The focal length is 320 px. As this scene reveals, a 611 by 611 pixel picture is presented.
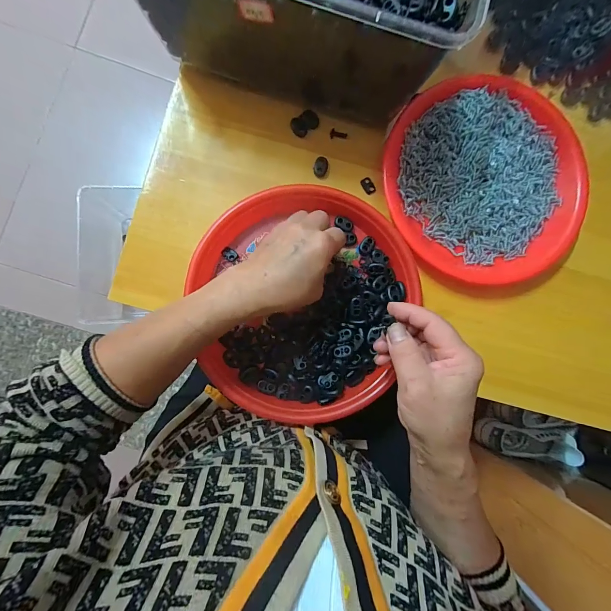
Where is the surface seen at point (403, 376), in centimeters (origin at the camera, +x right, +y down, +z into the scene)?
(7.3, 5.3, 23.6)

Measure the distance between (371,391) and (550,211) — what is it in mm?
292

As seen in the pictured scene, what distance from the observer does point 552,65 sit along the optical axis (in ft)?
1.21

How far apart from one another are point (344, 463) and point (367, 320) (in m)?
0.14

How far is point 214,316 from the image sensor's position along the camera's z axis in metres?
0.25

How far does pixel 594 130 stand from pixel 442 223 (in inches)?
9.36

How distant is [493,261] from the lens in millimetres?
355

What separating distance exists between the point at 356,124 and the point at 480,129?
13.4 centimetres

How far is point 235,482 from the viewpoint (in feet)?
0.70

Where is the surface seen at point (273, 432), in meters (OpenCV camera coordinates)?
(-0.032, 0.129, 0.321)

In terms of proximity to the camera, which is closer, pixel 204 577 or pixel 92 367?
pixel 204 577

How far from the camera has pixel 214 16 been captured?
0.32 meters

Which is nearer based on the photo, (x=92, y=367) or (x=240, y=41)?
(x=92, y=367)

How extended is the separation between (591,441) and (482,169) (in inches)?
34.80

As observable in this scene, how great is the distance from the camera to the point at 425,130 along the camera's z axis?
0.35m

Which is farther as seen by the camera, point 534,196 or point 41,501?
point 534,196

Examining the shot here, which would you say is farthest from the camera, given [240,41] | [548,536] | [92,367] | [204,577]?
[548,536]

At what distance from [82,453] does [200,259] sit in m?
0.18

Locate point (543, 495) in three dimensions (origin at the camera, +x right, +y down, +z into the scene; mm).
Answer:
(434, 345, 575)

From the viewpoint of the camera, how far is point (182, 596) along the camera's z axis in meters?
0.15

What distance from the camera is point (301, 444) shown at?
277 millimetres

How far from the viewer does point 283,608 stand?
0.16 meters

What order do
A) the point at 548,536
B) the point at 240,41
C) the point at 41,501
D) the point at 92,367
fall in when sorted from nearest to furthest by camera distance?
the point at 41,501 < the point at 92,367 < the point at 240,41 < the point at 548,536
